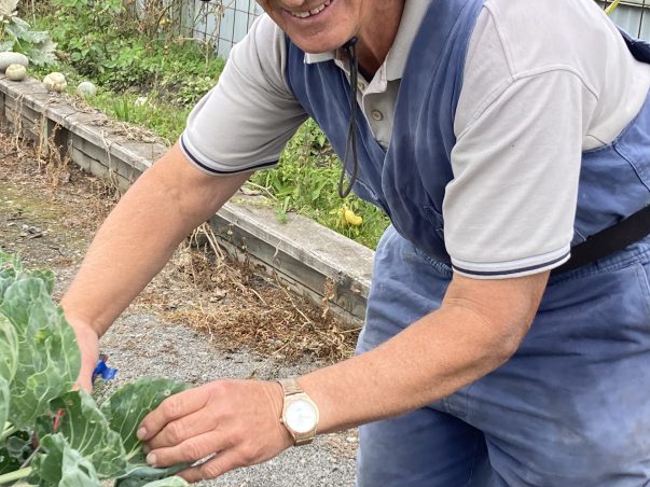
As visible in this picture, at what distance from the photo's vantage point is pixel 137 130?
6.54 metres

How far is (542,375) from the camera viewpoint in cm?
214

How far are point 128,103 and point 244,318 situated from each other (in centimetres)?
271

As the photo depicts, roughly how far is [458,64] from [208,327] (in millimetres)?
3195

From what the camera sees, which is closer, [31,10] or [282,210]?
[282,210]

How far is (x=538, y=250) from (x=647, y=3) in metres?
3.73

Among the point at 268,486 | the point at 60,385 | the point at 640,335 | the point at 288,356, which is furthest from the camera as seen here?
the point at 288,356

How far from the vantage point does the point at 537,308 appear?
1.92 meters

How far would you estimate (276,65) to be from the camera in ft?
7.22

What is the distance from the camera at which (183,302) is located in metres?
5.12

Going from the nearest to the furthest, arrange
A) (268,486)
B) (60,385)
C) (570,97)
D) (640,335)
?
1. (60,385)
2. (570,97)
3. (640,335)
4. (268,486)

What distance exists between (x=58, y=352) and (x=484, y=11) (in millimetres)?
897

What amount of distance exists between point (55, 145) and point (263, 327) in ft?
9.39

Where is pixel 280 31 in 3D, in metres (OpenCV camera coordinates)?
(-0.09, -0.41, 2.17)

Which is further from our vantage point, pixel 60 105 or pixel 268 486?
pixel 60 105

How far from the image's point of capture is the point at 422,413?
94.5 inches

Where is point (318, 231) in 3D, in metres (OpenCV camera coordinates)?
(-0.03, -0.05, 4.97)

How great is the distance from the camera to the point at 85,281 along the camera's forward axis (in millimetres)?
2060

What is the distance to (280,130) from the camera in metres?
2.32

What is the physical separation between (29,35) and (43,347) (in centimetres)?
783

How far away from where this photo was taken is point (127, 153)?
6.12 meters

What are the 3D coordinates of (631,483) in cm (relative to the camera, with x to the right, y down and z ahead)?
(57, 45, 216)

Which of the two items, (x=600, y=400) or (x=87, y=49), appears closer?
(x=600, y=400)
